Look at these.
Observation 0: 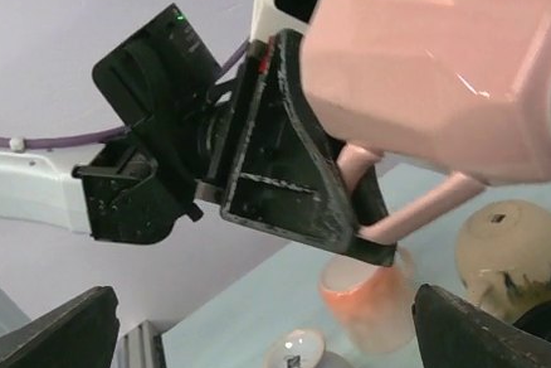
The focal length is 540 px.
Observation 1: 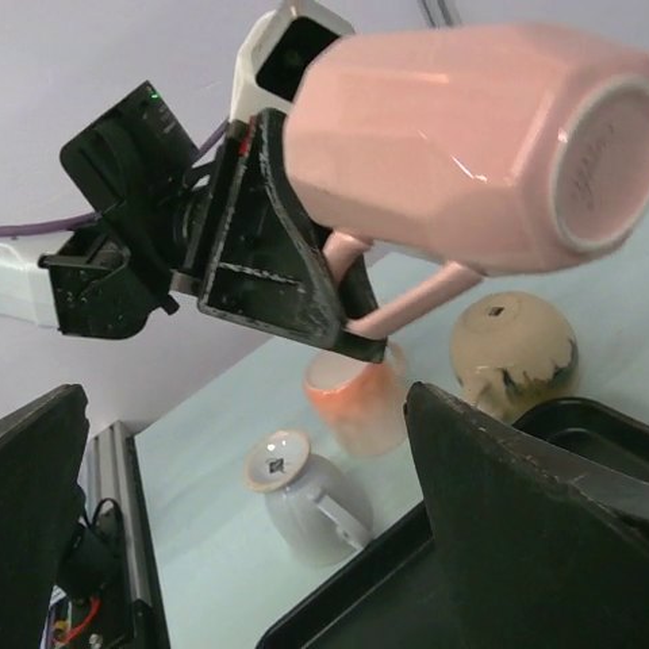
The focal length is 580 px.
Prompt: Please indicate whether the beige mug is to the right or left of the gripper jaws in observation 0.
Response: Right.

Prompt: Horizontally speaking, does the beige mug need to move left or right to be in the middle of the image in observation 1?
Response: Left.

